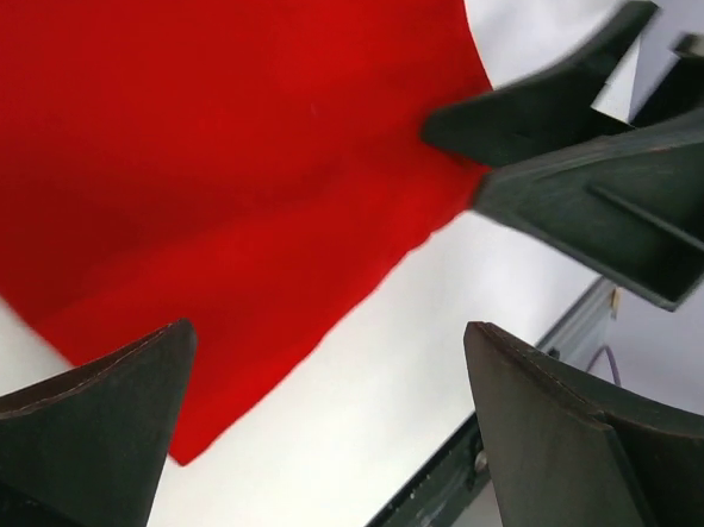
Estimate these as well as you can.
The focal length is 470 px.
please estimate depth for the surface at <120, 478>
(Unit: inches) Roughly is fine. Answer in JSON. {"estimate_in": 4}
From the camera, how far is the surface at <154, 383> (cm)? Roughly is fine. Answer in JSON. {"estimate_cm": 12}
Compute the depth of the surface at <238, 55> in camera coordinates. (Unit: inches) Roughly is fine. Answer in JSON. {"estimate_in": 8}
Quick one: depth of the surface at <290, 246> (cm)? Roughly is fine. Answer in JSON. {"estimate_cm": 23}
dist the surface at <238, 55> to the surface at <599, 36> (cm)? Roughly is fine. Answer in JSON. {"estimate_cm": 18}
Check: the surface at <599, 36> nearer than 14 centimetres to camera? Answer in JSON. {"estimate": false}
